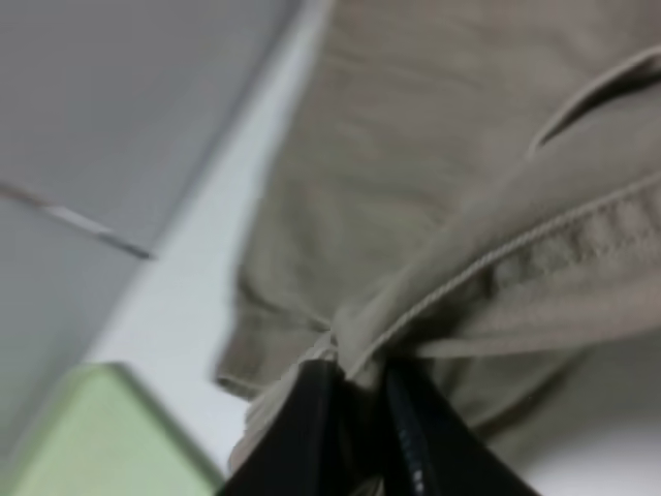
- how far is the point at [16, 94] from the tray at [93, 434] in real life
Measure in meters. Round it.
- 0.24 m or so.
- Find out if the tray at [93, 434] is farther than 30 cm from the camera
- yes
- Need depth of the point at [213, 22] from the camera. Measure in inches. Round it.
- 16 in or so.
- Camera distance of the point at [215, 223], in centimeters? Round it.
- It's 47 cm away.
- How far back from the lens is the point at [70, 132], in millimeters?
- Somewhere near 384 mm.
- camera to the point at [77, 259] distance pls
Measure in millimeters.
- Roughly 430 mm.
